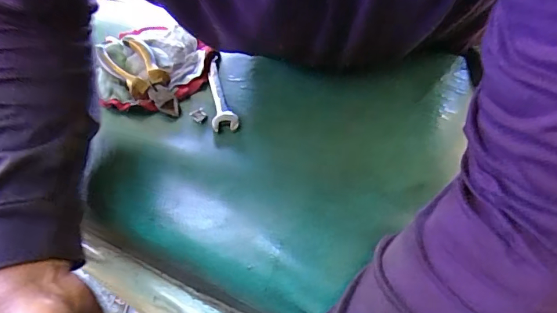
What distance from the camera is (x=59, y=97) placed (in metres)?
0.329

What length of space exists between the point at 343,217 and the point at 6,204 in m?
0.242

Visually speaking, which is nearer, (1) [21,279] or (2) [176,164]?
(1) [21,279]

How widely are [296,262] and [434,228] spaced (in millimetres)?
107

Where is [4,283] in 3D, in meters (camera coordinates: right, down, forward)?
(-0.182, 0.084, 0.285)

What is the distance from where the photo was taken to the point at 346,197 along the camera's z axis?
1.126 feet

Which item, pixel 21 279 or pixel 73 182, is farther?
pixel 73 182

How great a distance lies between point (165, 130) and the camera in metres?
0.432

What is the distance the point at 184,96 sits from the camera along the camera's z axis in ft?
1.518

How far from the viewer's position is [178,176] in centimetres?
37.3

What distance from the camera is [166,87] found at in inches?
18.46

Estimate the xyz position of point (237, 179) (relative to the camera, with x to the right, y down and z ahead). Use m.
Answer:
(-0.035, 0.020, 0.360)

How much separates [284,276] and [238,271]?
3.6 cm

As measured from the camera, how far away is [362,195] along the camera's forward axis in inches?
13.57

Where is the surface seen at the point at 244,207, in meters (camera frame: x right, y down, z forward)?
(-0.027, 0.041, 0.341)

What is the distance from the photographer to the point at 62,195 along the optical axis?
1.062ft

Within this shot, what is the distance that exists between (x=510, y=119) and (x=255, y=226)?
0.194 m

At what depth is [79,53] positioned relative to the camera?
363 millimetres

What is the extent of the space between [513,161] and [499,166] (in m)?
0.011

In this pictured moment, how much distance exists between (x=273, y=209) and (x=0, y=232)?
192mm

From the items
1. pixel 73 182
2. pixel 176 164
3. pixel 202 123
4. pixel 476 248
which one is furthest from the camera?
pixel 202 123

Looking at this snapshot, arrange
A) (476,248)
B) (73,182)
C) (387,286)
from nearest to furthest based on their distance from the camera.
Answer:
(476,248), (387,286), (73,182)
